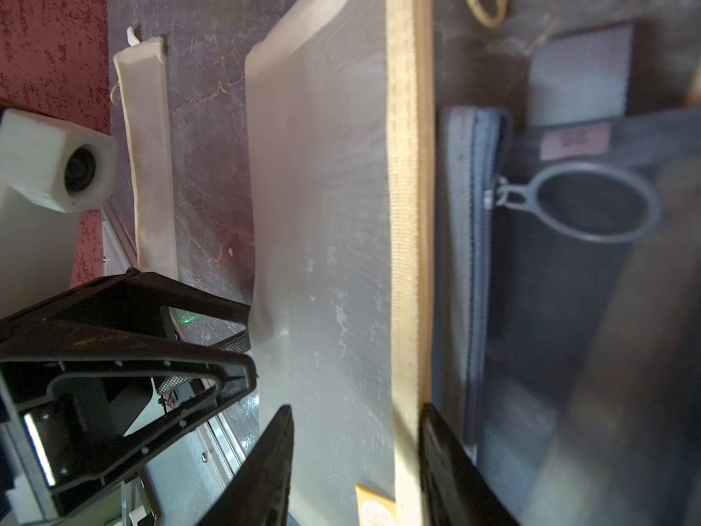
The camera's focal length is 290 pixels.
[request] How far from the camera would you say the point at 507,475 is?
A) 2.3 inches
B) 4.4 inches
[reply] B
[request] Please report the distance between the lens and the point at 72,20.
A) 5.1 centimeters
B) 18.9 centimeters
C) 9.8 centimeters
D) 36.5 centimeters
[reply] D
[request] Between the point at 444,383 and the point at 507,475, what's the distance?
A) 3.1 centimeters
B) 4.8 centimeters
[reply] B
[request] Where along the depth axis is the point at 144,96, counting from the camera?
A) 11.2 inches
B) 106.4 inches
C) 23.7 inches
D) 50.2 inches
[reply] A
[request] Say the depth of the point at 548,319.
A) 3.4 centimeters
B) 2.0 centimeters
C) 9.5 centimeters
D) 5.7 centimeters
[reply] C
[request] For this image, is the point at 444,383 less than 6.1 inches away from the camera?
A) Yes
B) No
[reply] A
